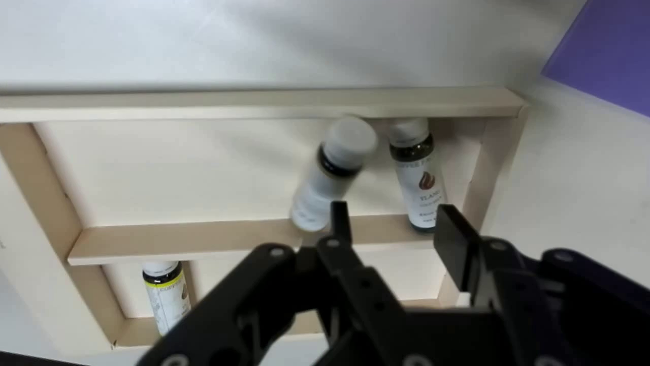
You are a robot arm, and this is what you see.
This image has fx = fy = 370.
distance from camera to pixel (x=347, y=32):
18 cm.
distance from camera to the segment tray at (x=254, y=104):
18 cm.
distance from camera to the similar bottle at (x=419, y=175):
20 cm.
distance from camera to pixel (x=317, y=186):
18 cm.
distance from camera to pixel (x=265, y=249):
12 cm.
